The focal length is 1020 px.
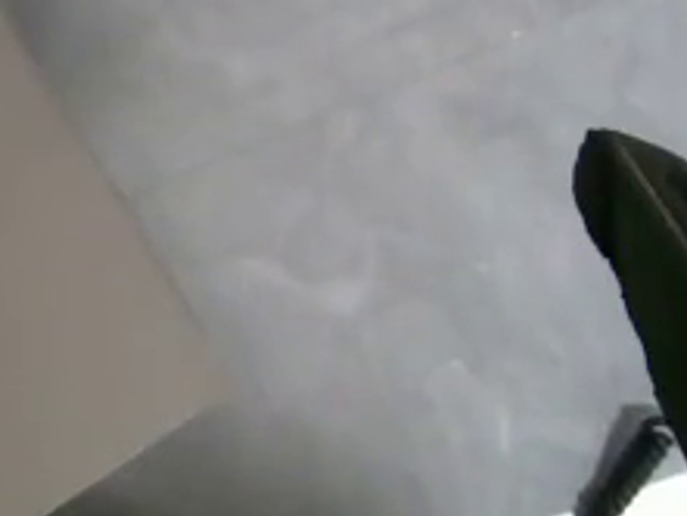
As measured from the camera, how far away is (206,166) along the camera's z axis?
0.735m

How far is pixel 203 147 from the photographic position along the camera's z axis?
0.735 metres

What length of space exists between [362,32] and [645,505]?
362mm

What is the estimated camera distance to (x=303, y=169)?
732 mm

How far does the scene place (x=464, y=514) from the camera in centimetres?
71.8

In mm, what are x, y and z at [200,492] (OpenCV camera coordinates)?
(-103, 166, 726)

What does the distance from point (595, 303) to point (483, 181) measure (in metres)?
0.107

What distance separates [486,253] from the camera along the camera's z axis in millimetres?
725

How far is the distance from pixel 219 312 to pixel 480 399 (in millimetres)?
185

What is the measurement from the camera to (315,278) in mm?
729

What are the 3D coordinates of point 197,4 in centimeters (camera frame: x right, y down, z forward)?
(-10.9, -18.9, 74.0)

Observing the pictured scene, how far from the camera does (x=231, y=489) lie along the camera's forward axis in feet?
2.379

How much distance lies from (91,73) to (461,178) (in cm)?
27.9

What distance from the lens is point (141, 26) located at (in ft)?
2.429

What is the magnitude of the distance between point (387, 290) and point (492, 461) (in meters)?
0.131

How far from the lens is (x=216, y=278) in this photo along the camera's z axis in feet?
2.398

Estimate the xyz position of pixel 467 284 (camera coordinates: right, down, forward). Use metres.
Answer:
(0.079, 0.017, 0.725)

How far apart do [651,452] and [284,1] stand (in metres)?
0.388
